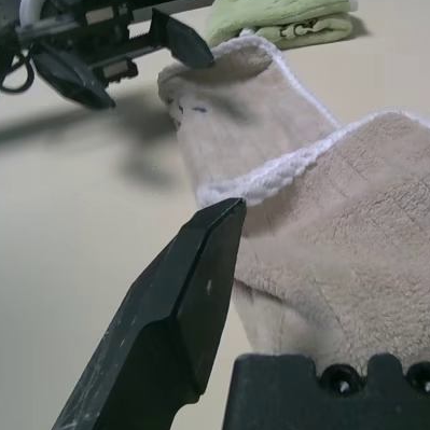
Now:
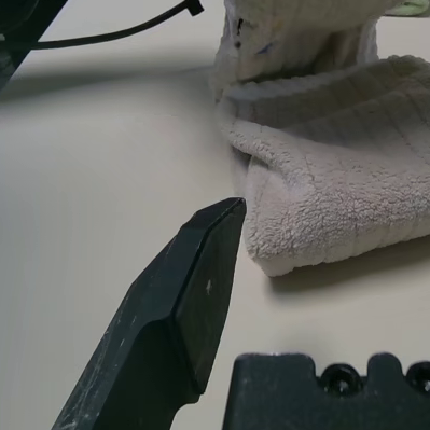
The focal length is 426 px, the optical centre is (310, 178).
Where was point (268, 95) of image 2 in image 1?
moved
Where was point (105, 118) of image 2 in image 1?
[51, 208]
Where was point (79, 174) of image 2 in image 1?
[32, 274]
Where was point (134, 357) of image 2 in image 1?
on the gripper
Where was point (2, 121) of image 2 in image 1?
out of view
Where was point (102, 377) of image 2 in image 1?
on the gripper
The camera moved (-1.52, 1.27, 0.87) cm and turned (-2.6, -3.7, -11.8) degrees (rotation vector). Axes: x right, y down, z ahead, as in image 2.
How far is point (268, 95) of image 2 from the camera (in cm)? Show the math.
Match in image 1: it moved, so can't triangulate
Depth by eye ≈ 21.0 cm
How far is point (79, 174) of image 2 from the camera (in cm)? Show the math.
Match in image 1: (32, 274)
Lens distortion: small
Without the rotation = (32, 274) rotated by (2.6, 3.7, 11.8) degrees = (60, 197)
Disparity in y = 197 − 174 = 23 px
Pixels from centre = 197 − 178 = 19 px
Depth = (focal length × move down − pixels from centre × move ahead) / disparity = (426 × 1.27 − 19 × 0.87) / 23 = (541.02 − 16.53) / 23 = 524.49 / 23 = 22.8 cm
